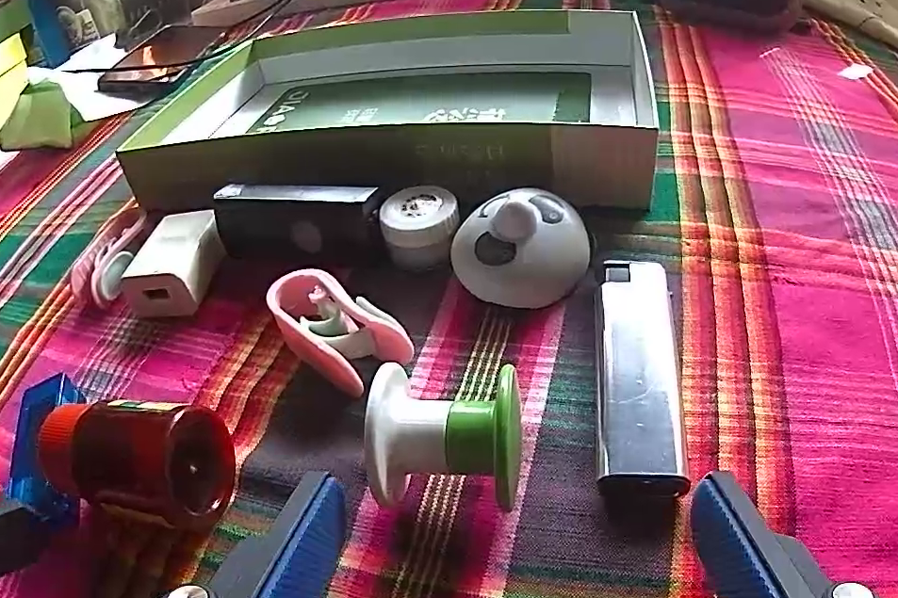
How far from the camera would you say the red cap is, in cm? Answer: 11.8 centimetres
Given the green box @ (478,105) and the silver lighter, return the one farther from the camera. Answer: The green box
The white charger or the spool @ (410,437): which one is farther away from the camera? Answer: The white charger
